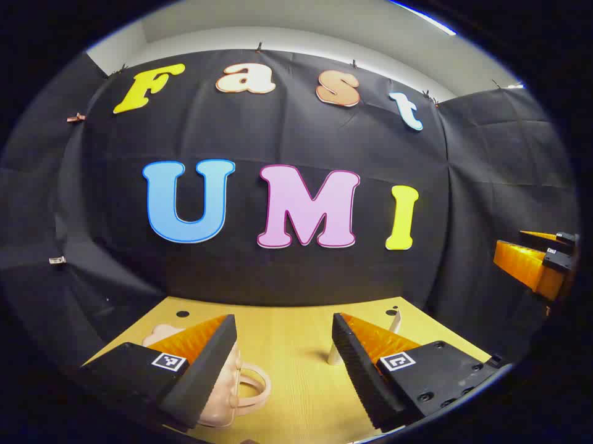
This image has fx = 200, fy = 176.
### Can you see the table?
yes

### Guess how far pixel x=396, y=256 is from the lens. Answer in a sentence.
Seen from the camera, pixel x=396, y=256 lies at a depth of 737 mm.

### From this vantage point, how far off is pixel x=433, y=217? Answer in a sentence.
From the lens, pixel x=433, y=217 is about 734 mm away.

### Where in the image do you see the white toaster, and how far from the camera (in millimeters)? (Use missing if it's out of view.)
missing

